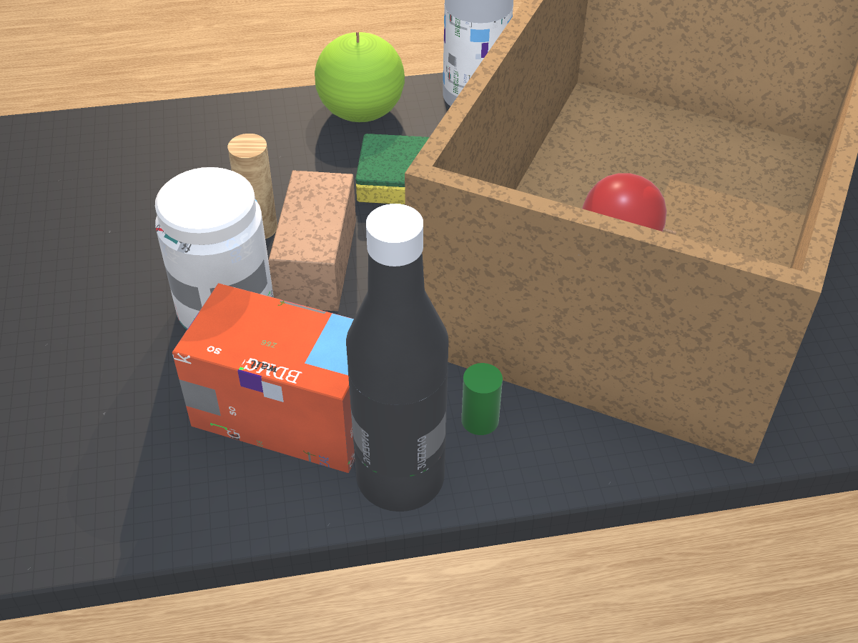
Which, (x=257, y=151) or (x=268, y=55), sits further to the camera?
(x=268, y=55)

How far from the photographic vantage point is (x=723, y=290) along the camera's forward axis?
0.648 metres

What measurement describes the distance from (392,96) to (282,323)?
0.321 metres

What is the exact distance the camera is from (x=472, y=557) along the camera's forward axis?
1.470 metres

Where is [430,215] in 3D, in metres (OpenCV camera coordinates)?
(0.001, -0.069, 0.705)

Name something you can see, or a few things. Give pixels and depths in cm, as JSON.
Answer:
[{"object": "bottle", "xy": [397, 369], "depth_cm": 61.3}, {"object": "jar", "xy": [210, 237], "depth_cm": 73.8}]

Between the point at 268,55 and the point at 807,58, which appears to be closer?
the point at 807,58

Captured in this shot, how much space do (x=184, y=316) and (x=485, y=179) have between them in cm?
24.8

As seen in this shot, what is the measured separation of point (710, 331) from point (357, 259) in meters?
0.312

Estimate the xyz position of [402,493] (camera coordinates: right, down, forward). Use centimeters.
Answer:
(-1.7, 11.1, 70.3)

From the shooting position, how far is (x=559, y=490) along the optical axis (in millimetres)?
731

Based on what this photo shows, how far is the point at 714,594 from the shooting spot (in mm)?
1435

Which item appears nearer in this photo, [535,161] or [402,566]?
[535,161]

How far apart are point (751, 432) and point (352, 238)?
353 millimetres

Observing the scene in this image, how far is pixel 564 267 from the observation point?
2.260 ft

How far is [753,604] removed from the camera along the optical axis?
4.679 feet

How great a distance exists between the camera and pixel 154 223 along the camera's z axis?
904mm

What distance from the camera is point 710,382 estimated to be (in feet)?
2.322
